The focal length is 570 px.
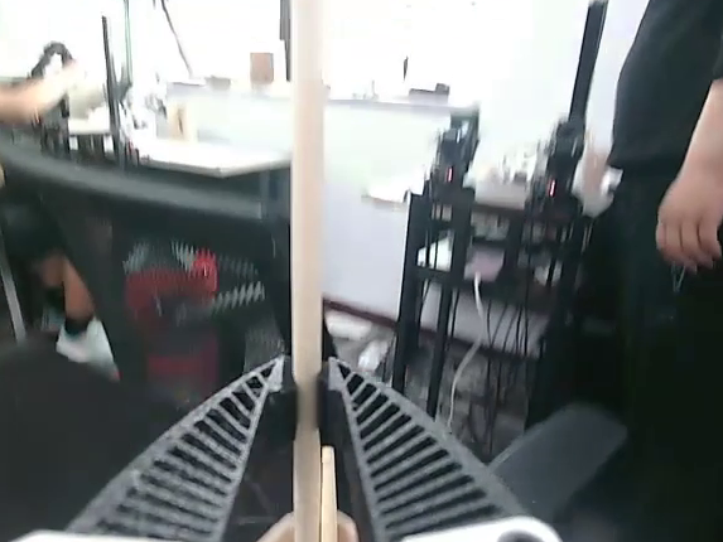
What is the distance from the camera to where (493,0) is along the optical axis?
173.2 cm

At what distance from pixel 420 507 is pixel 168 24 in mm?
2361

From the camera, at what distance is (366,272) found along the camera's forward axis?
2061 mm

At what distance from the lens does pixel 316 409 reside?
12.8 cm

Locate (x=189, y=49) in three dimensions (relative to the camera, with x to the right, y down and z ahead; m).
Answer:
(-0.649, -0.838, 2.159)

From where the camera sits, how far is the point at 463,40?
1.794 m

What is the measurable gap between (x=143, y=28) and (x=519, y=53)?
1.367 m

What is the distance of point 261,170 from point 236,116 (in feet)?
1.394

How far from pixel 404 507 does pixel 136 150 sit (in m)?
1.861

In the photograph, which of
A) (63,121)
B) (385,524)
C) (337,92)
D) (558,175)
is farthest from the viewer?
(337,92)

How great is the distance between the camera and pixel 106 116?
1840mm

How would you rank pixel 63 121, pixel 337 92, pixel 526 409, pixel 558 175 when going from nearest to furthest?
pixel 558 175
pixel 526 409
pixel 63 121
pixel 337 92

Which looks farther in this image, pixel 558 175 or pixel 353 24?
pixel 353 24

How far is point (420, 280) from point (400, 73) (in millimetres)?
936

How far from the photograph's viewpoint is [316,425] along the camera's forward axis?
5.07 inches

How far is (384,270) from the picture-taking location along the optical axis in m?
2.021

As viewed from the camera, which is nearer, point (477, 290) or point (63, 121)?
point (477, 290)

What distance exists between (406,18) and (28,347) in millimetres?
1645

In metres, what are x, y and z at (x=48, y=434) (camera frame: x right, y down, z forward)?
(-0.253, 0.132, 0.457)

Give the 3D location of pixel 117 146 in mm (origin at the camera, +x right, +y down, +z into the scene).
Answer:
(-747, -381, 1741)

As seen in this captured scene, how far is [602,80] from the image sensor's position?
5.416ft

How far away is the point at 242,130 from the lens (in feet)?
6.878

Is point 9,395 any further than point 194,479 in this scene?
Yes
